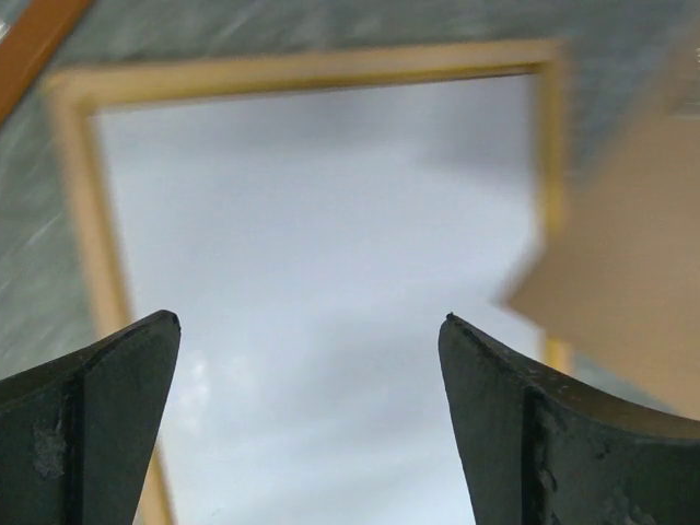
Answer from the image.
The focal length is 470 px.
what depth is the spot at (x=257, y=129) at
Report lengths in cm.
30.6 centimetres
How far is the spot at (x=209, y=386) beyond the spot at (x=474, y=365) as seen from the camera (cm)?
21.1 centimetres
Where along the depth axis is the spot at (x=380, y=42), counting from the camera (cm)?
31.8 centimetres
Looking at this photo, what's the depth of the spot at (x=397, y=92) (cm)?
32.6 centimetres
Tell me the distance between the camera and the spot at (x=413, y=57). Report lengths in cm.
31.1 centimetres
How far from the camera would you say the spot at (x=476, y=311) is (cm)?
37.2 centimetres
